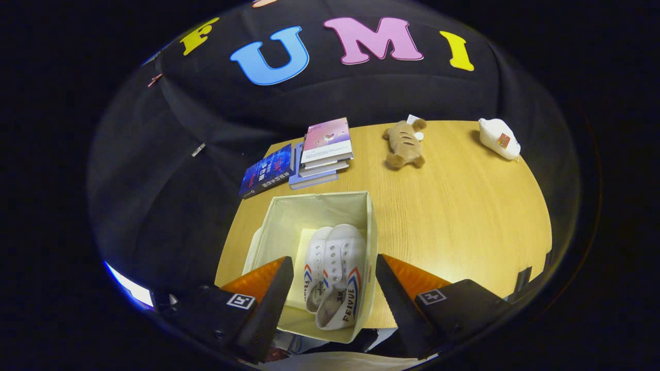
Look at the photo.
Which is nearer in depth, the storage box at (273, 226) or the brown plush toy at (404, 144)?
Going with the storage box.
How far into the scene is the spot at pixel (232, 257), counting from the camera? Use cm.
47.5 centimeters or so.
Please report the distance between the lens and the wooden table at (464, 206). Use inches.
About 13.6 inches from the camera.
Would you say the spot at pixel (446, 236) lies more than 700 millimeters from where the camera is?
nope
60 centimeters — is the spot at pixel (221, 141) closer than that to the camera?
nope
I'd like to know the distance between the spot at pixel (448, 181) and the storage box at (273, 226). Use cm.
47.8 centimeters or so.
